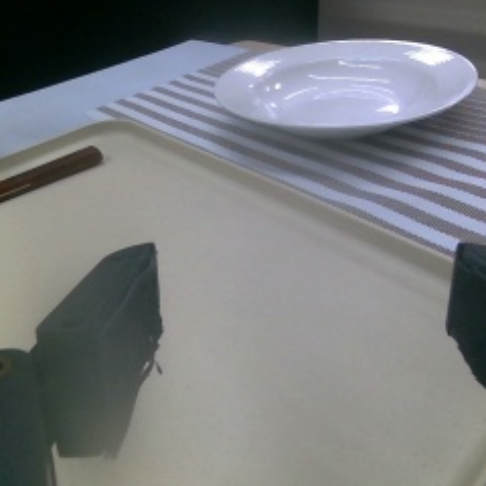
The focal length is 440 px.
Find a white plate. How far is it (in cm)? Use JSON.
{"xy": [341, 88], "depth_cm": 41.6}
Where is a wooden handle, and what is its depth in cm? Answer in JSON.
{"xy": [84, 156], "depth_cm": 33.7}
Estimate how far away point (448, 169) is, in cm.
29.7
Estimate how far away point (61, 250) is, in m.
0.262
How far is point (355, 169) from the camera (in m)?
0.308
